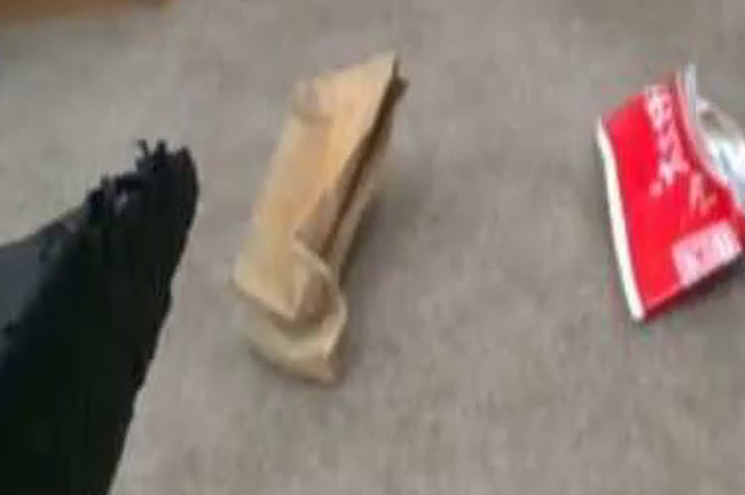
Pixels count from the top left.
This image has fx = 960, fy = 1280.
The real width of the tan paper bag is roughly 6.4 cm.
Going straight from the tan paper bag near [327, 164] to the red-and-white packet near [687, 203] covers 23.0 cm.
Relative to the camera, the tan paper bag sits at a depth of 61.3 cm.
